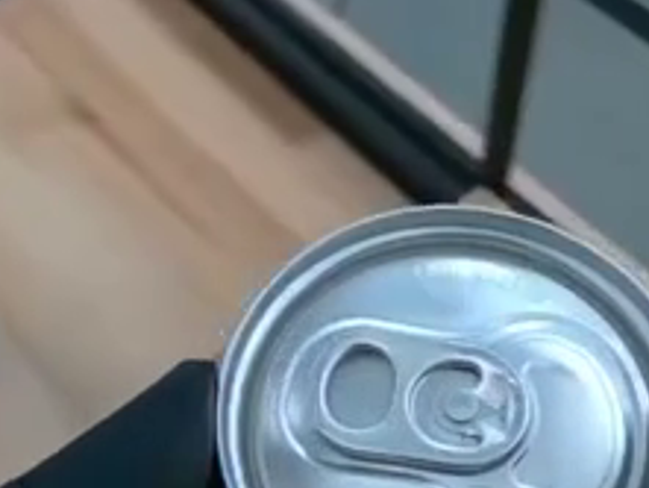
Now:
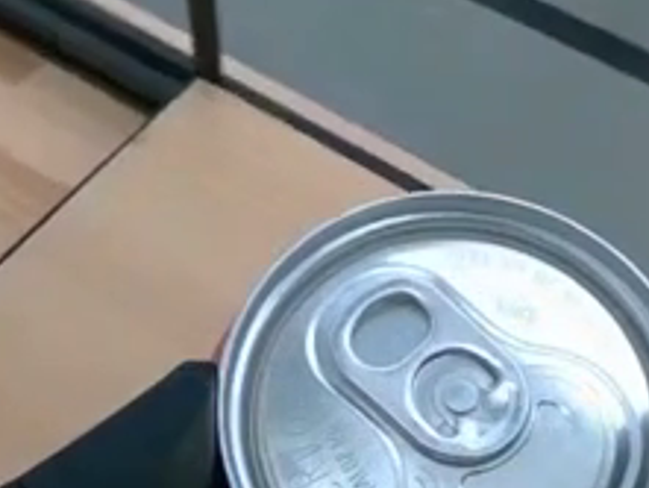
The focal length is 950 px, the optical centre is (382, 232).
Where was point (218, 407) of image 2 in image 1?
on the gripper
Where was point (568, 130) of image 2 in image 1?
out of view
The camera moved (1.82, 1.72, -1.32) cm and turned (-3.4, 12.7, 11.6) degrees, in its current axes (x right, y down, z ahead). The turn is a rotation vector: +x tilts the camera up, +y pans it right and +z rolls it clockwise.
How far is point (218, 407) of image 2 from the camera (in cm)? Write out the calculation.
In image 1: it moves with the camera, so can't triangulate
Depth ≈ 9.7 cm
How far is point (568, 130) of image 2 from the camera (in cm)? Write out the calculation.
In image 1: out of view, so can't triangulate
Depth ≈ 144.6 cm
